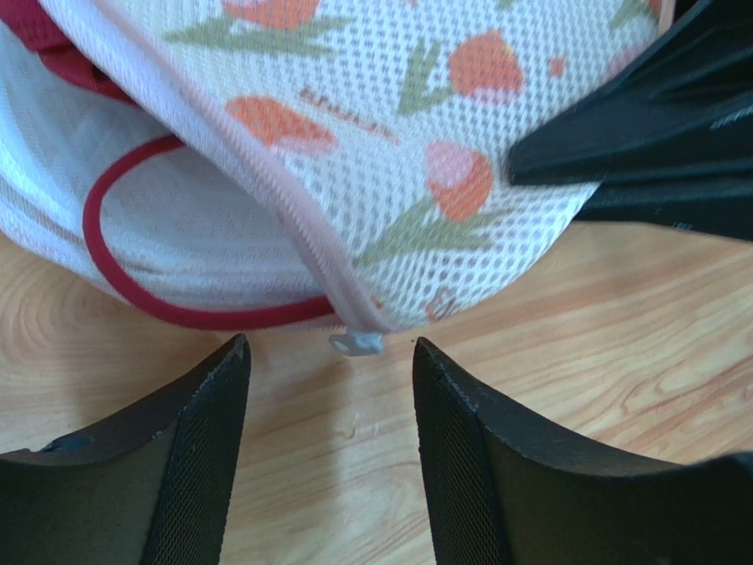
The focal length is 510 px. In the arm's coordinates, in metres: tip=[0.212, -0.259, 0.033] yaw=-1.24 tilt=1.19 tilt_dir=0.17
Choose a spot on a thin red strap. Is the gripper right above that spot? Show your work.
Thin red strap: at (274, 316)
Where the gripper would land: (329, 352)
Error right in the image ≈ -0.018 m
Error up in the image ≈ 0.008 m
Image right, in the arm's axes = (cos(yaw), sin(yaw)) = (cos(-1.24), sin(-1.24)) = (0.325, -0.946)
Image up, in the arm's axes = (-sin(yaw), cos(yaw)) = (0.946, 0.325)
Move = error right × image right + error up × image up = -0.018 × (0.325, -0.946) + 0.008 × (0.946, 0.325) = (0.002, 0.020) m
New position = tip + move = (0.212, -0.259) + (0.002, 0.020) = (0.214, -0.239) m
Length of the move = √(0.002² + 0.020²) = 0.02010 m
Lined up (within 0.02 m)? 0.02010 ≥ 0.02, so no
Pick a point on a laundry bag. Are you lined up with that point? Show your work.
Laundry bag: at (235, 151)
Where the gripper would land: (329, 352)
Error right in the image ≈ -0.038 m
Error up in the image ≈ 0.031 m
Image right, in the arm's axes = (cos(yaw), sin(yaw)) = (cos(-1.24), sin(-1.24)) = (0.325, -0.946)
Image up, in the arm's axes = (-sin(yaw), cos(yaw)) = (0.946, 0.325)
Move = error right × image right + error up × image up = -0.038 × (0.325, -0.946) + 0.031 × (0.946, 0.325) = (0.017, 0.046) m
New position = tip + move = (0.212, -0.259) + (0.017, 0.046) = (0.229, -0.213) m
Length of the move = √(0.017² + 0.046²) = 0.049 m
Lined up (within 0.02 m)? 0.049 ≥ 0.02, so no
